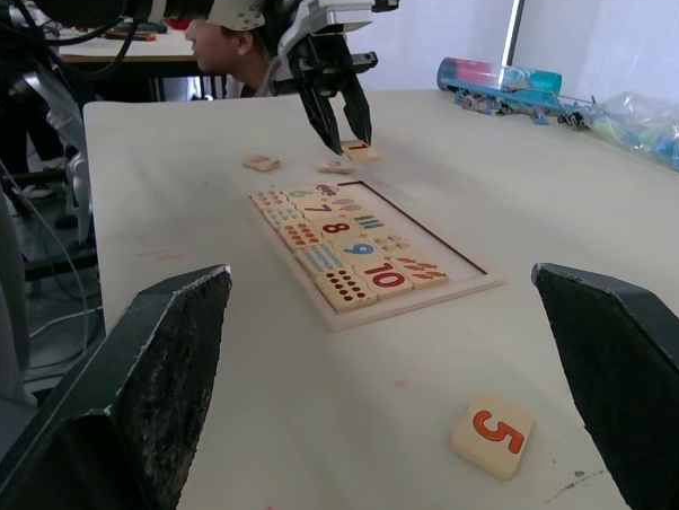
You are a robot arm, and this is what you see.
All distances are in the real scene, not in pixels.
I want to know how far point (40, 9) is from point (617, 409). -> 40.5 cm or so.
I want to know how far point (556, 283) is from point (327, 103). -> 37.1 cm or so.
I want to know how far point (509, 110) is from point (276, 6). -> 57.5 cm or so.
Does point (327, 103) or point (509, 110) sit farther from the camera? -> Point (509, 110).
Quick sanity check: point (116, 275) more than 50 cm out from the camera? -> no
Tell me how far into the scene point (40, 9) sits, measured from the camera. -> 30.6 cm or so.
